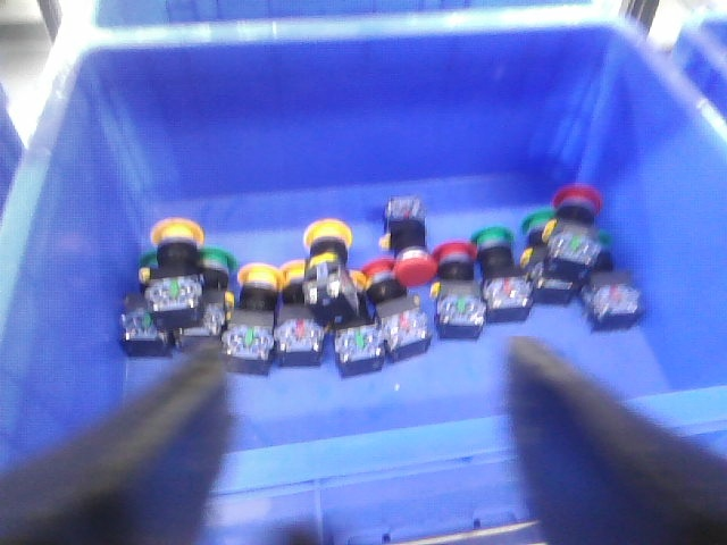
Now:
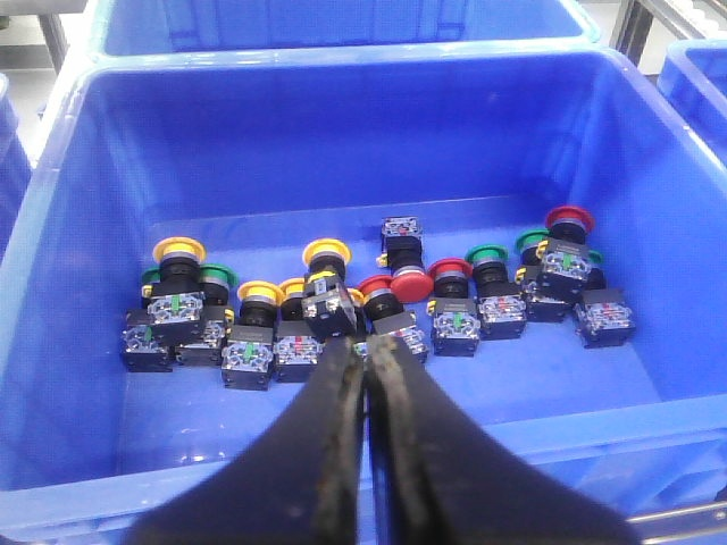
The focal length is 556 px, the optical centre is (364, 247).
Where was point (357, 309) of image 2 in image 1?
[359, 293]
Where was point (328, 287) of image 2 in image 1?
[330, 271]
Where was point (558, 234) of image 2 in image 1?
[566, 215]
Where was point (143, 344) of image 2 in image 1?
[142, 330]
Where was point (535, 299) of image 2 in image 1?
[542, 281]
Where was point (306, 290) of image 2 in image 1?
[307, 274]
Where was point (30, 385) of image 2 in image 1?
[24, 375]
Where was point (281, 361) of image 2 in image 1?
[282, 346]
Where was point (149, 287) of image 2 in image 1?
[147, 272]
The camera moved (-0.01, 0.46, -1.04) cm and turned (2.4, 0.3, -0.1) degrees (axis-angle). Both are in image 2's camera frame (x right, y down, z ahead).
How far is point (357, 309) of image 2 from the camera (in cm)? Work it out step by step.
In image 1: (359, 293)
Lens distortion: small
Corrected for the turn = (359, 293) rotated by (-2.4, -0.3, 0.1) degrees = (356, 317)
Disparity in y = 317 - 309 = 8 px, too small to triangulate
Estimated depth: about 44.5 cm
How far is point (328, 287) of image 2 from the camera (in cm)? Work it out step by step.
In image 1: (330, 271)
Lens distortion: small
Corrected for the turn = (330, 271) rotated by (-2.4, -0.3, 0.1) degrees = (327, 294)
Disparity in y = 294 - 287 = 7 px, too small to triangulate
Estimated depth: about 41.3 cm
